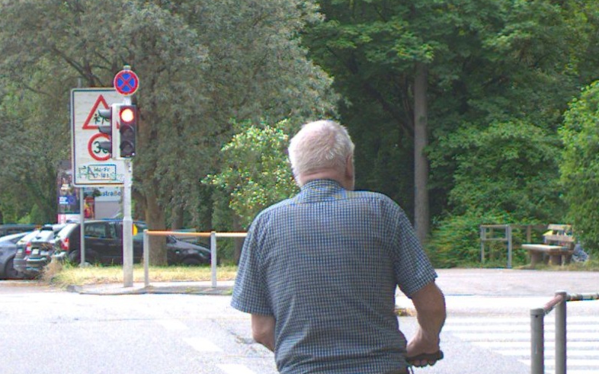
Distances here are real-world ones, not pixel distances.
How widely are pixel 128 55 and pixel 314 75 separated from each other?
371 centimetres

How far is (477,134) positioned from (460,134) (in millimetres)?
418

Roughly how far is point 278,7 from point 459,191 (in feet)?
46.9

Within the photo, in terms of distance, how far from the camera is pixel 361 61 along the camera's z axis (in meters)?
63.8

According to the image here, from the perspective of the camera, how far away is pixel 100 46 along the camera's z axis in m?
52.1

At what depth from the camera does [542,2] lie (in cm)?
6119

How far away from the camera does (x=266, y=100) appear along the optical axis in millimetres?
53091

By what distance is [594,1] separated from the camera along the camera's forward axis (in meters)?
62.1

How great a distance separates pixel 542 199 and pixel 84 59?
1112cm

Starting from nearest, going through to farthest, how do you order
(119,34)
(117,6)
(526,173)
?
(119,34) → (117,6) → (526,173)

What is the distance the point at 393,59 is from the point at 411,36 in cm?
66

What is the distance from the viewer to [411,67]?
6124 cm

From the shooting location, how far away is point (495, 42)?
6197 cm

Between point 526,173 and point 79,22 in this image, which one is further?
point 526,173

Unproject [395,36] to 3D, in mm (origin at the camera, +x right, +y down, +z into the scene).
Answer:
(2220, -3451, 60604)

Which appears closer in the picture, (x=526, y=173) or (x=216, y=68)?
(x=216, y=68)

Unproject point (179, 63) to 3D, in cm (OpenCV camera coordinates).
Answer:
(-238, -242, 5171)

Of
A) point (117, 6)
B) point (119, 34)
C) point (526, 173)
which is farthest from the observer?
point (526, 173)

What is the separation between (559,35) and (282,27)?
11.2 metres

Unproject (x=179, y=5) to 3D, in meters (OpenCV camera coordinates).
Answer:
(-2.31, -3.46, 50.39)

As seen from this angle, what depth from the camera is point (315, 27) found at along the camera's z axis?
5350 centimetres

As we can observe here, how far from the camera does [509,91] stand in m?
62.9

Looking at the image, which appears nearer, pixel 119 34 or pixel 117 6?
pixel 119 34
